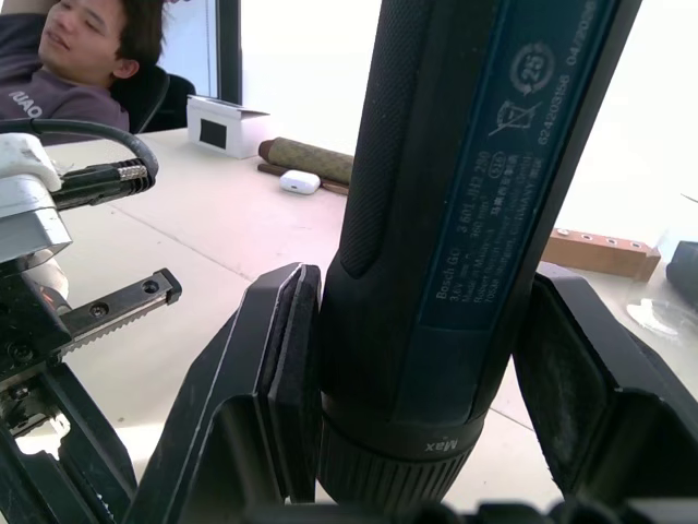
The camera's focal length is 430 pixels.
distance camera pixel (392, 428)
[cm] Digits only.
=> 7.9
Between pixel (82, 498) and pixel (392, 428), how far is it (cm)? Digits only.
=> 9.4
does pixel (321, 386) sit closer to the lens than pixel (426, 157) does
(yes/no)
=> No
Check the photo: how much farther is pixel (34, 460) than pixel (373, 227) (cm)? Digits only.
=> 4.8
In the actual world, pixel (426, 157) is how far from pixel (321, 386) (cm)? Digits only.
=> 4.9
